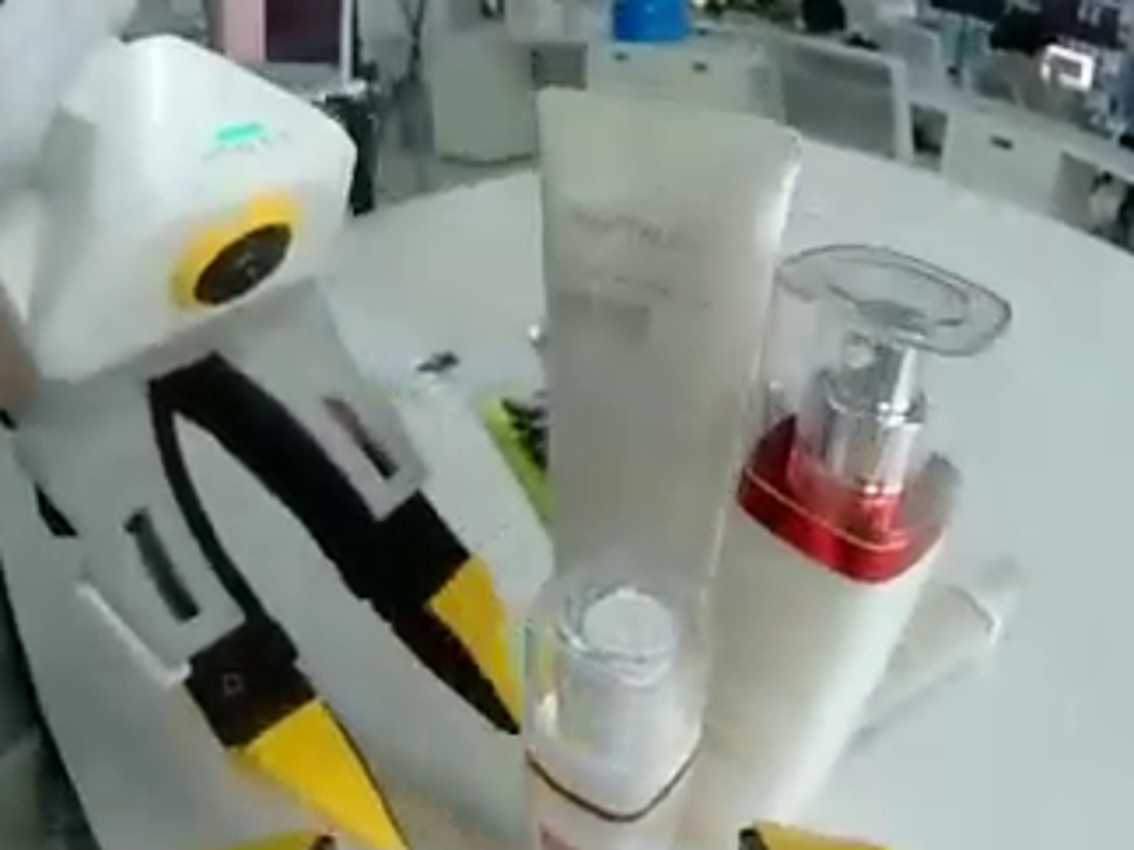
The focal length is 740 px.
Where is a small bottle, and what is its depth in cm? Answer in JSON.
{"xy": [614, 648], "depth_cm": 11.9}
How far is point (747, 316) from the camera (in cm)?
13.6
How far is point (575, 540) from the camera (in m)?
0.197
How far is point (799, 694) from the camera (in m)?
0.148
